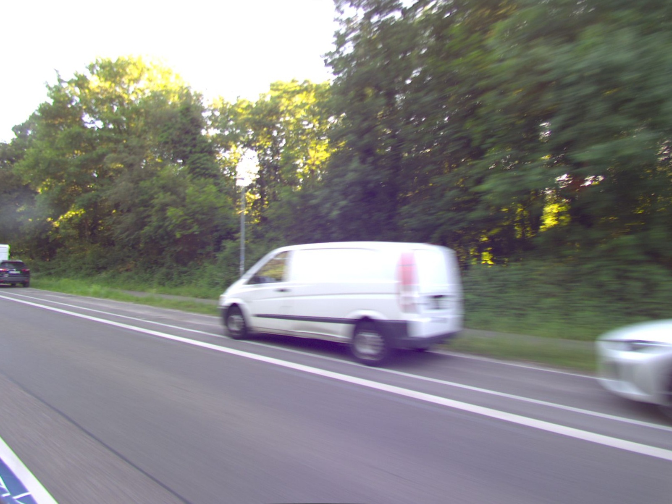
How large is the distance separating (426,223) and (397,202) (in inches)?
135

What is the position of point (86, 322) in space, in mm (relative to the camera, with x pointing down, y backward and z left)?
(1738, -10387, 6320)

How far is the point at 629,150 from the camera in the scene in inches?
356

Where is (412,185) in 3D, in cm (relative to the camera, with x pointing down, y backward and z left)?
(-249, -1620, -293)

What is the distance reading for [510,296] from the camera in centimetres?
1169

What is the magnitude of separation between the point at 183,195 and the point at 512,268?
57.2 feet

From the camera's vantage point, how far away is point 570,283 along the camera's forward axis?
11.4 m

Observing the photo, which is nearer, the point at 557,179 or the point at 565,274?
the point at 557,179

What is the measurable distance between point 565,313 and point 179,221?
18.0m

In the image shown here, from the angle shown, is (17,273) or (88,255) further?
(88,255)

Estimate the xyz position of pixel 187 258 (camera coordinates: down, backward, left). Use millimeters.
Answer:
(359, -23534, 8452)

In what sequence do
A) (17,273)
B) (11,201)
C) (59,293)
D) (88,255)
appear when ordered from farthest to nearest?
(11,201) → (88,255) → (17,273) → (59,293)

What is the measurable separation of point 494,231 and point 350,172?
6018mm

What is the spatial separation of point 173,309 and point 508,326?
10.6 metres

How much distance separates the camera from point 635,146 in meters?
8.82

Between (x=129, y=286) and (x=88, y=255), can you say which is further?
(x=88, y=255)

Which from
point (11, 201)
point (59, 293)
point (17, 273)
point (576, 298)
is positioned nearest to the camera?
point (576, 298)

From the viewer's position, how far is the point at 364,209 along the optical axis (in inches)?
696

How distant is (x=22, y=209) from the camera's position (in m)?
36.9

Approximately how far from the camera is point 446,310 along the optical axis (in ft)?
22.0

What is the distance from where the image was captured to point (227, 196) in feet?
86.1

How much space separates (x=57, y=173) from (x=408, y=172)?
76.5 ft

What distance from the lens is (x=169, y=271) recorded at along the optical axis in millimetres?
24375
